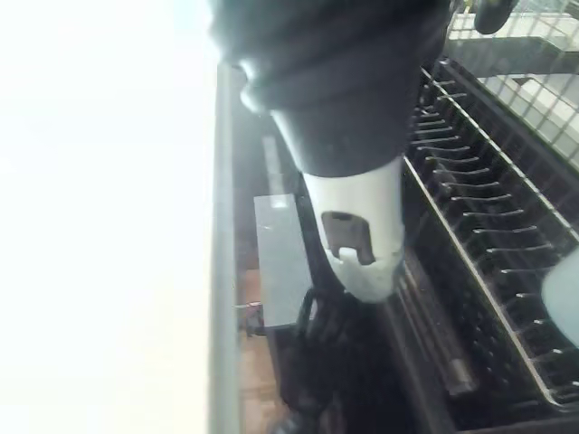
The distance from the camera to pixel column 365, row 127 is 0.07 meters.
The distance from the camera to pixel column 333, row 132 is 0.07 meters.
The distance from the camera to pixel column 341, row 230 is 0.10 meters.
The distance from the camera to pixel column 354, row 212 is 0.09 meters.
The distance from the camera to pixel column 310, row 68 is 0.06 meters.
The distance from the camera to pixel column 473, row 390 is 0.13 meters.
